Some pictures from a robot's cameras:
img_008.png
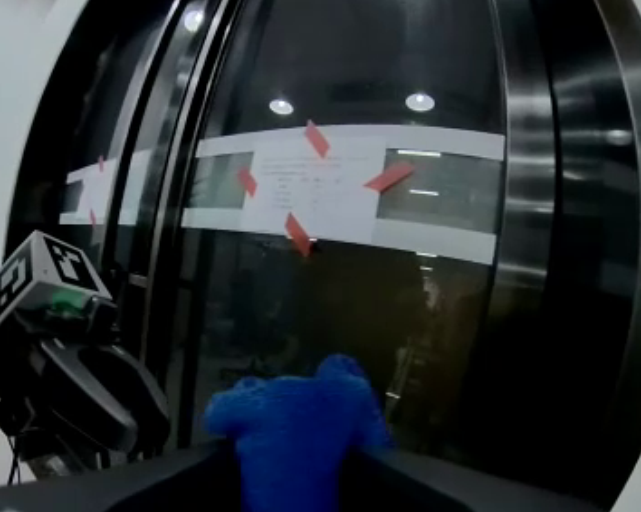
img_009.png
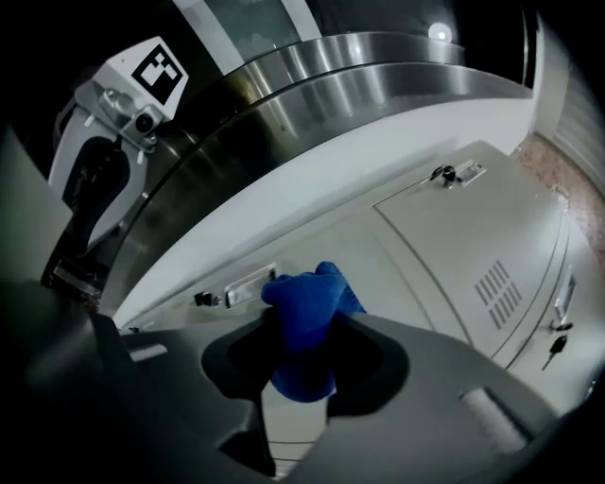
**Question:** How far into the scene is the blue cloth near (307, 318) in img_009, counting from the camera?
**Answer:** Approximately 8.1 cm

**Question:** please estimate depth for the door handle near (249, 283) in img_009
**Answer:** Approximately 21.8 cm

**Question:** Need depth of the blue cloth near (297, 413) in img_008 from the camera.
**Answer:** Approximately 7.8 cm

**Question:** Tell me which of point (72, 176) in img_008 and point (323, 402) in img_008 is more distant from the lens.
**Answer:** Point (72, 176) in img_008

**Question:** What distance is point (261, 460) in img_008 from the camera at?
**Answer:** Approximately 6.8 cm

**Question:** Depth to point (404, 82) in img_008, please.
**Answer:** Approximately 51.2 cm

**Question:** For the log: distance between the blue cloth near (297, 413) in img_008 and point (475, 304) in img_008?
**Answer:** Approximately 42.6 cm

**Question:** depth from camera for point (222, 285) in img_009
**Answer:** Approximately 23.7 cm

